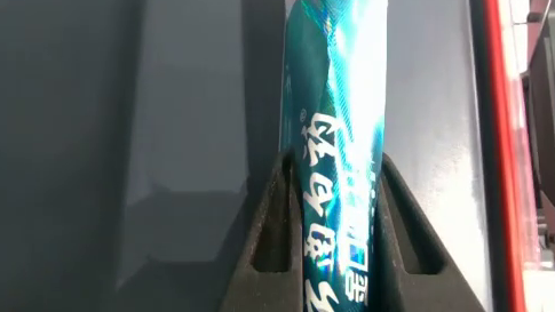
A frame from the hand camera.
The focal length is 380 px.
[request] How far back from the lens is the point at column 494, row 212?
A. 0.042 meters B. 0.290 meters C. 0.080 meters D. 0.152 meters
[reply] D
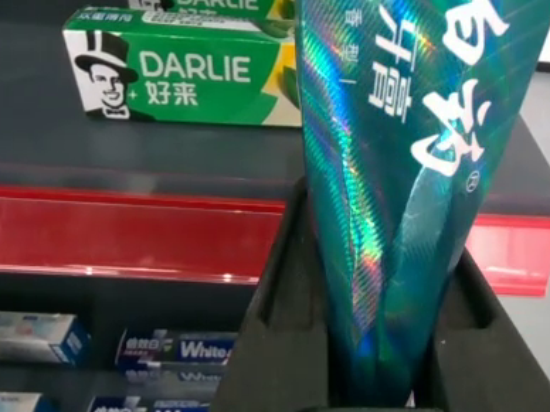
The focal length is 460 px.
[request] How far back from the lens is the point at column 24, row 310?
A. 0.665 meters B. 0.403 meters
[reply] A
